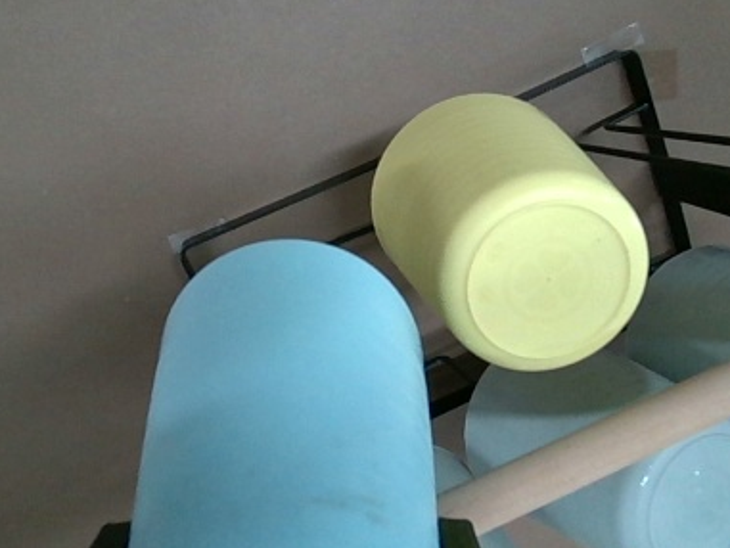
Out of the light blue cup at pixel x=282, y=435 and point x=146, y=85, the one further from the camera is point x=146, y=85.
The camera sees the yellow cup at pixel x=510, y=230 at a depth of 20 centimeters.
Along the camera's viewing axis, point x=317, y=248 is 19 centimeters out.
